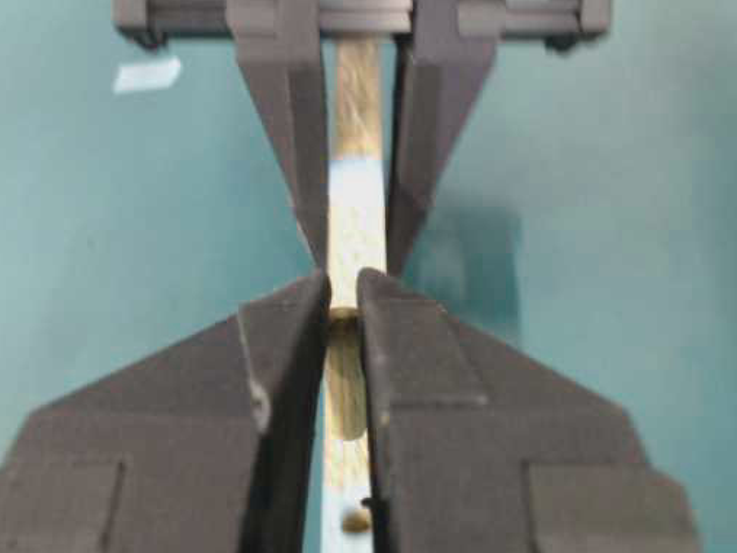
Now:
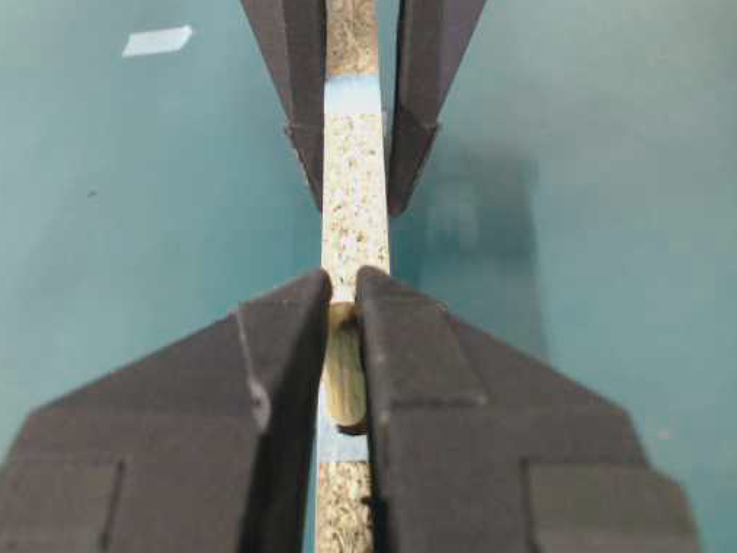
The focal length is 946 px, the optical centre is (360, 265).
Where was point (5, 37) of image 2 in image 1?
[35, 232]
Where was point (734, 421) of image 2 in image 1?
out of view
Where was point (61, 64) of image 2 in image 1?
[87, 262]
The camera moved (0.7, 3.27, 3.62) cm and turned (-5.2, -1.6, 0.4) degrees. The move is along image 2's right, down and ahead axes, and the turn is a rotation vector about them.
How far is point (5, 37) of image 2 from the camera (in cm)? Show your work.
In image 1: (35, 232)
Lens distortion: small
Without the rotation = (35, 232) rotated by (5.2, 1.6, -0.4) degrees = (62, 148)
Parallax in y = 148 - 37 = 111 px
Pixels from centre = 148 - 265 = -117 px
Depth = (focal length · move down - pixels from centre · move ahead) / parallax = (946 · 3.27 - (-117) · 3.62) / 111 = (3093.42 - (-423.54)) / 111 = 3516.96 / 111 = 31.7 cm
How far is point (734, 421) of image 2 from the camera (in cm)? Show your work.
In image 1: out of view, so can't triangulate
Depth ≈ 21.0 cm
